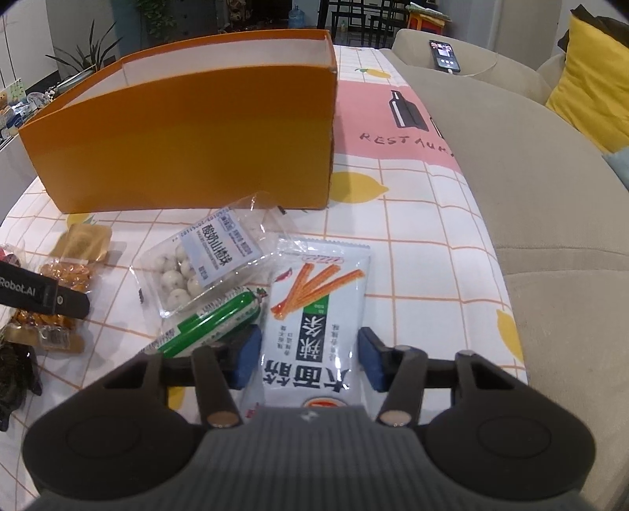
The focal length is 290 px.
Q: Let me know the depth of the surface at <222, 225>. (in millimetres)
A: About 190mm.
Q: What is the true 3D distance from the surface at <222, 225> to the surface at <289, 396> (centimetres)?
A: About 11.6cm.
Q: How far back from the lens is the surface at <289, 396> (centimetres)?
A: About 13.6cm.
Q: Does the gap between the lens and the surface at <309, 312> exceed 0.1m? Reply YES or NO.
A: YES.
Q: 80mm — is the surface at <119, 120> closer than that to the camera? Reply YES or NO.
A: NO.
